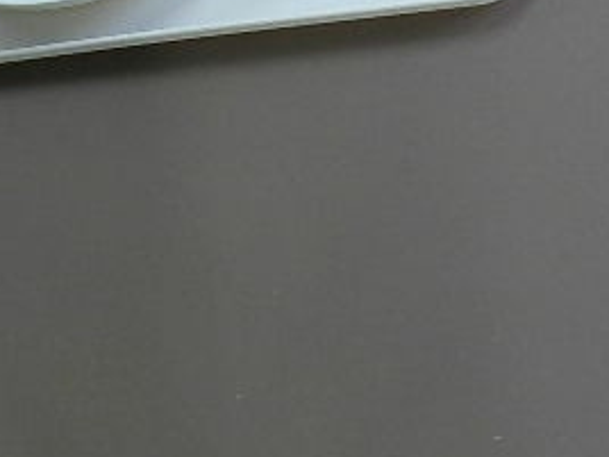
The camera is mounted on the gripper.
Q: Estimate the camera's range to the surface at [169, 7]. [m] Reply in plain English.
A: The distance from the camera to the surface at [169, 7] is 0.475m.
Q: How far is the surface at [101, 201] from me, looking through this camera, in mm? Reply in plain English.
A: Seen from the camera, the surface at [101, 201] lies at a depth of 458mm.
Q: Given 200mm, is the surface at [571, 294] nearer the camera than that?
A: No
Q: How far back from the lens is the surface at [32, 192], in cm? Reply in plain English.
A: The estimated depth of the surface at [32, 192] from the camera is 46.4cm.
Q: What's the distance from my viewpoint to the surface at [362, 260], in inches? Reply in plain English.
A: The distance from the camera to the surface at [362, 260] is 16.9in.
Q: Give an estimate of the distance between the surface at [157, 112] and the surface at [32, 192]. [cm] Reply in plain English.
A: distance from the surface at [157, 112] to the surface at [32, 192] is roughly 6.6cm
